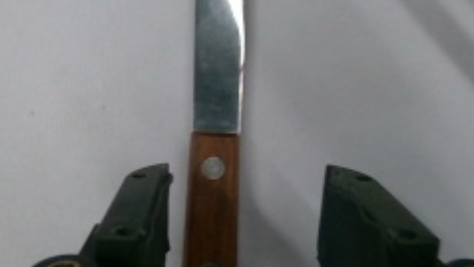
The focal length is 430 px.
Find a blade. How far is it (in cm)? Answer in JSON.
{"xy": [220, 88], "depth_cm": 12.0}
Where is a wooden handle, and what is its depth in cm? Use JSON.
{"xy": [210, 254], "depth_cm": 9.6}
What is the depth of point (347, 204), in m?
0.083
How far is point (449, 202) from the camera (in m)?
0.120
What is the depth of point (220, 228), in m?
0.103
